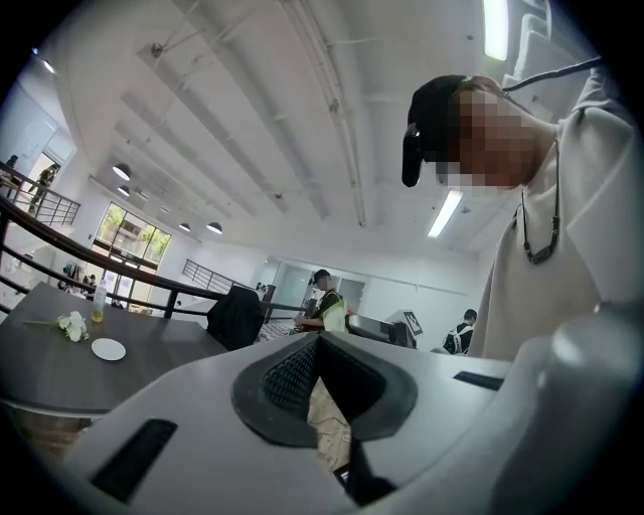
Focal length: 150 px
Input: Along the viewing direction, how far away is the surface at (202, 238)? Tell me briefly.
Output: That's 6.55 m.
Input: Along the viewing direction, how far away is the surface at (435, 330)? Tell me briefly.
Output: That's 2.51 m.
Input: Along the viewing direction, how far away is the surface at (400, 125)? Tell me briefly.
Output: That's 1.44 m.
